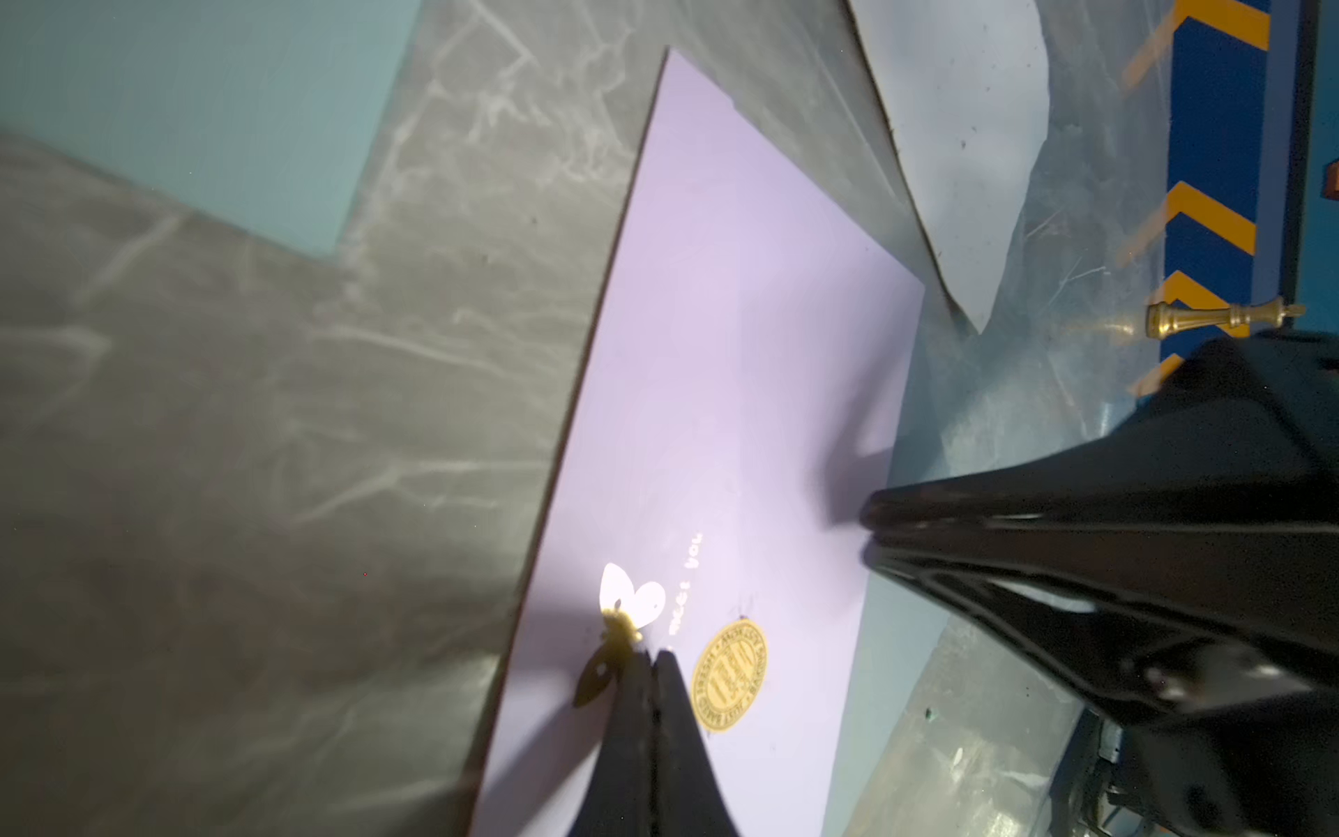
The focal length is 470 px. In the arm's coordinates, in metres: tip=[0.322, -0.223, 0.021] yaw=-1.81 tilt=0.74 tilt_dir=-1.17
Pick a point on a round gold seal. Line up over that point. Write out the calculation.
Round gold seal: pixel (732, 667)
Spot straight below the gripper: (641, 663)
Error right in the image ≈ 0.028 m
Error up in the image ≈ -0.010 m
Image right, in the arm's axes = (cos(yaw), sin(yaw)) = (cos(-1.81), sin(-1.81)) = (-0.237, -0.972)
Image up, in the arm's axes = (-sin(yaw), cos(yaw)) = (0.972, -0.237)
Move = error right × image right + error up × image up = 0.028 × (-0.237, -0.972) + (-0.010) × (0.972, -0.237) = (-0.016, -0.025) m
Target = tip + move = (0.322, -0.223) + (-0.016, -0.025) = (0.306, -0.248) m
Distance to move = √((-0.016)² + (-0.025)²) = 0.030 m
Lined up already (within 0.02 m)? 0.030 ≥ 0.02, so no
